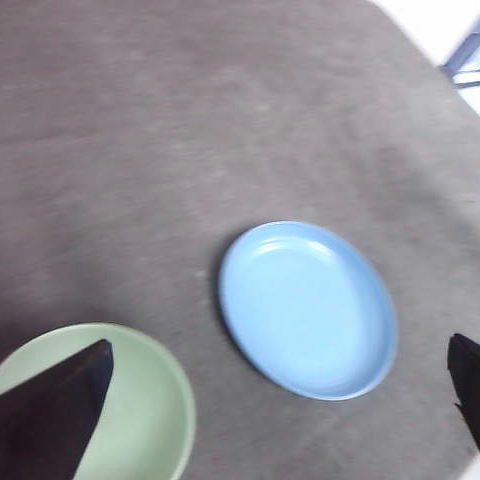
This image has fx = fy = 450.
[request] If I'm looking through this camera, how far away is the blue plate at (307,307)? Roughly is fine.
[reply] about 49 centimeters
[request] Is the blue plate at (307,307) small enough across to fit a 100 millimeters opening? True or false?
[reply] false
